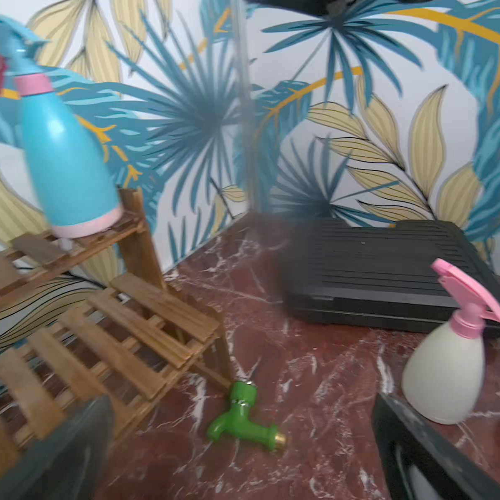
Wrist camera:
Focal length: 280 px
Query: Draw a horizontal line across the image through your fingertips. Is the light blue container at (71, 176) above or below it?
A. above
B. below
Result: A
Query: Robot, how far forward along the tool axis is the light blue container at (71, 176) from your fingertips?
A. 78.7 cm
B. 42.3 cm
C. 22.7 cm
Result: C
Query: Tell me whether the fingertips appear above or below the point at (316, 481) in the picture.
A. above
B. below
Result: A
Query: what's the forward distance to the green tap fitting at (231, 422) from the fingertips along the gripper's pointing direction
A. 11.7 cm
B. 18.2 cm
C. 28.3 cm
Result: B
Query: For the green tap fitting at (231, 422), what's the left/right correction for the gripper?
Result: Left: 1.3 cm.
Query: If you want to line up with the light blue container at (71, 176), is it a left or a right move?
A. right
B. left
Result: B
